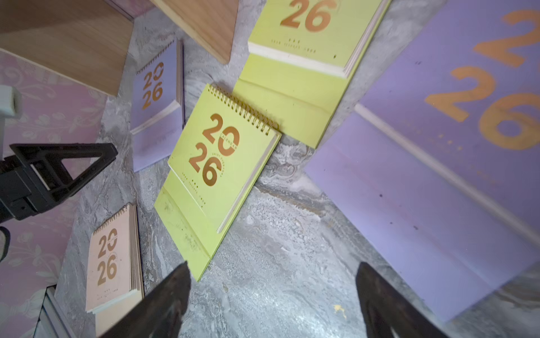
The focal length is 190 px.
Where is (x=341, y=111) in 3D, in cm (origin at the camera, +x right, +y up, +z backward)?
(7.5, 5.3, -19.7)

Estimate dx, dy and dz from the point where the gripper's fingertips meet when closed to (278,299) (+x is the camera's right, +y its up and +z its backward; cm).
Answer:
(0.9, -7.7, -9.9)

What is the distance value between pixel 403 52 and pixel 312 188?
0.139 meters

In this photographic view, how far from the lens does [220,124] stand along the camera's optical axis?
10.33 inches

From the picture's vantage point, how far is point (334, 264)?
17.6 cm

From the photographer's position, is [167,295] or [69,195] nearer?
[167,295]

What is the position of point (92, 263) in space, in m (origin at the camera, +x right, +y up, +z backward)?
(-0.343, -0.176, -0.366)

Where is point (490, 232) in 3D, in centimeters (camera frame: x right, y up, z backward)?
(14.9, -4.2, -12.7)

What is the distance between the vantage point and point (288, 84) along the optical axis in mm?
230

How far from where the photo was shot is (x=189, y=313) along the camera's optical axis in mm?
248

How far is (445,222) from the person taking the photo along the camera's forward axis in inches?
5.50

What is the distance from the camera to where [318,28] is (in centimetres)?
21.2

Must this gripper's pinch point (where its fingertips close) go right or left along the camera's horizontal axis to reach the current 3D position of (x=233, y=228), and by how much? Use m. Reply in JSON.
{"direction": "left", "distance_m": 0.047}

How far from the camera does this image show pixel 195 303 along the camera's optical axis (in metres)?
0.246

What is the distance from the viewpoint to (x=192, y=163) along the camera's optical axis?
0.282 meters

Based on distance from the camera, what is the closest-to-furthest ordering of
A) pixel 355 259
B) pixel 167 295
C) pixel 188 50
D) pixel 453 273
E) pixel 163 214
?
pixel 167 295 → pixel 453 273 → pixel 355 259 → pixel 163 214 → pixel 188 50

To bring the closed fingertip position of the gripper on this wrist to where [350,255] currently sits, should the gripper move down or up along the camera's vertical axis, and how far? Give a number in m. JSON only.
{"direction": "down", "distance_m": 0.024}

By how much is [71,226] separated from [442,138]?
0.804 m

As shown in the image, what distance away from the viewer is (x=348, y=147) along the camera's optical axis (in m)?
0.183

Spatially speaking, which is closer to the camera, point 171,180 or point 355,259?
point 355,259

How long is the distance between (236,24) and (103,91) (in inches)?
15.64

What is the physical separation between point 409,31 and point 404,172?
0.126 m

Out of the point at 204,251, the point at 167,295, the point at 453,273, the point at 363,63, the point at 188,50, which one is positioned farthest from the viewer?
the point at 188,50

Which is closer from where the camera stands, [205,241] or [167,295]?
[167,295]

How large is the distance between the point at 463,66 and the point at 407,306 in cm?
17.0

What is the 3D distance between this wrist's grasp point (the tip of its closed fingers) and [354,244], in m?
0.108

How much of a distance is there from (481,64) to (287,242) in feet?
0.683
